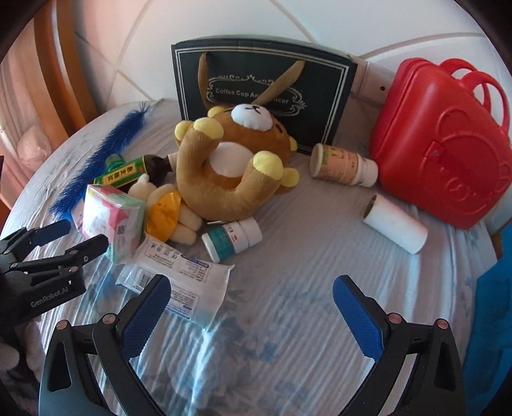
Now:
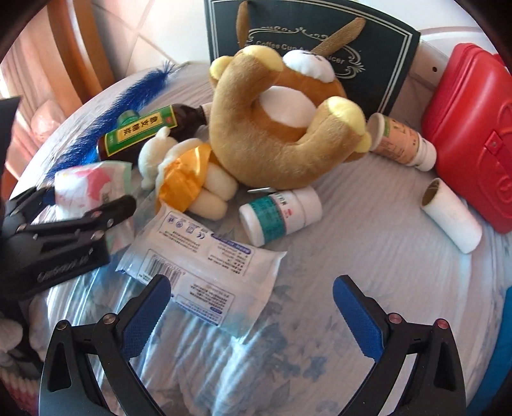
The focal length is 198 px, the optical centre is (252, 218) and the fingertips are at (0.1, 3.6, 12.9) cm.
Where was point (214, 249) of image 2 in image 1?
[183, 265]
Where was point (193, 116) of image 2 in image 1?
[161, 165]
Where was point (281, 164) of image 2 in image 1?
[225, 204]
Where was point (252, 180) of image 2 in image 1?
[208, 216]
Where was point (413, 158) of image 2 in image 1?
[353, 179]
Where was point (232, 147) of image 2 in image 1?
[192, 194]
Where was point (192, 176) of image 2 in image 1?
[170, 214]
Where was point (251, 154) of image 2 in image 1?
[204, 199]
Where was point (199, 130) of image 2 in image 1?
[168, 176]
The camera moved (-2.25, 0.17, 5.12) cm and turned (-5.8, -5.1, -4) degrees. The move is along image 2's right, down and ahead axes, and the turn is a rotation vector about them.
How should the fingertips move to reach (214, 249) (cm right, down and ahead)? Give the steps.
Match in image 1: (183, 265)
Lens distortion: too large to triangulate
Depth ~ 12.6 cm
Right of the camera = (x - centre x) * depth / focal length = (214 - 252) * 12.6 / 198 = -2.4 cm
Down from the camera = (y - centre y) * depth / focal length = (249 - 218) * 12.6 / 198 = 2.0 cm
From the fingertips = (right, down, depth) - fingertips = (-2.4, 2.0, 12.6) - (0.1, 3.6, 12.9) = (-2.5, -1.6, -0.3) cm
Would the fingertips close on that exact spot? maybe
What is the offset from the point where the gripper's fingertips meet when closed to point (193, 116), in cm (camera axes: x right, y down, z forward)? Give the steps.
Match in image 1: (161, 165)
Lens distortion: too large to triangulate
Depth ~ 18.2 cm
Right of the camera ~ -6.2 cm
Down from the camera ~ -10.8 cm
From the fingertips = (right, down, depth) - fingertips = (-6.2, -10.8, 18.2) - (0.1, 3.6, 12.9) = (-6.3, -14.4, 5.3) cm
Would the fingertips close on that exact spot? no
